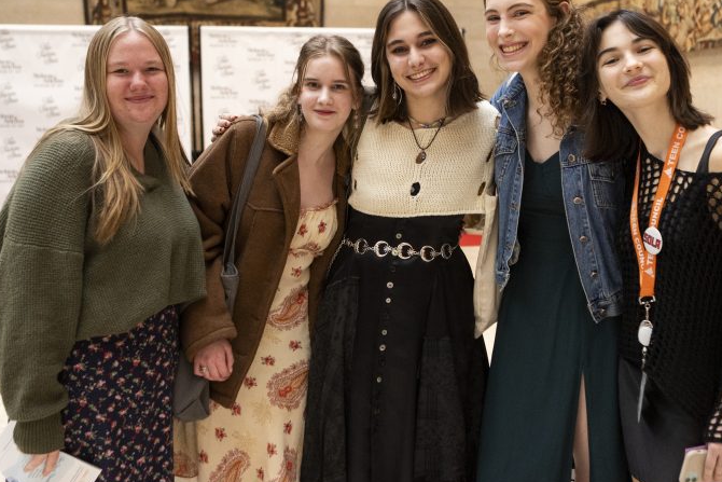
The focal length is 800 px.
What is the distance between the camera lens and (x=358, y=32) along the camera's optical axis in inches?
457

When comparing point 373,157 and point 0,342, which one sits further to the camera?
point 373,157

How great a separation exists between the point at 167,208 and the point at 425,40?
3.19 ft

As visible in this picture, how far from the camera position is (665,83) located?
2.12 metres

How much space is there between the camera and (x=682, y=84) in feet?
7.11

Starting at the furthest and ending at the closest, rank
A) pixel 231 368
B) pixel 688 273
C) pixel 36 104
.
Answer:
pixel 36 104 > pixel 231 368 > pixel 688 273

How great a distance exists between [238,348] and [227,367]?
0.33 feet

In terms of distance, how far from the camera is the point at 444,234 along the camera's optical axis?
2678 mm

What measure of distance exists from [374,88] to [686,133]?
1120mm

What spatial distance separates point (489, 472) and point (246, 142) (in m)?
1.34

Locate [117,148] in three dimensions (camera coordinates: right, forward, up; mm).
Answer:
(-670, 2236, 256)

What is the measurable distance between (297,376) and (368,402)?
0.87ft

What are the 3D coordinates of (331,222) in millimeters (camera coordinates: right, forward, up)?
(-100, 2729, 62)

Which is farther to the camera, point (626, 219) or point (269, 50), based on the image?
point (269, 50)

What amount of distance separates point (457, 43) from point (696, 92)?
699 centimetres

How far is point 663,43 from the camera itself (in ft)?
7.03

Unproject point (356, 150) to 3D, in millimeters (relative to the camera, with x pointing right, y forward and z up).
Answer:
(-16, 2784, 314)

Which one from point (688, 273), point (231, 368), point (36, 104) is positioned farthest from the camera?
point (36, 104)

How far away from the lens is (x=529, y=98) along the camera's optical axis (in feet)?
8.44

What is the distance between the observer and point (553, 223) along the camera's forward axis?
8.05 ft

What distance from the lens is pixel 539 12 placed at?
96.6 inches

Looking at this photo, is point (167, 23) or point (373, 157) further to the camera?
point (167, 23)

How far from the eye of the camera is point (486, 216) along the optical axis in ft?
8.48
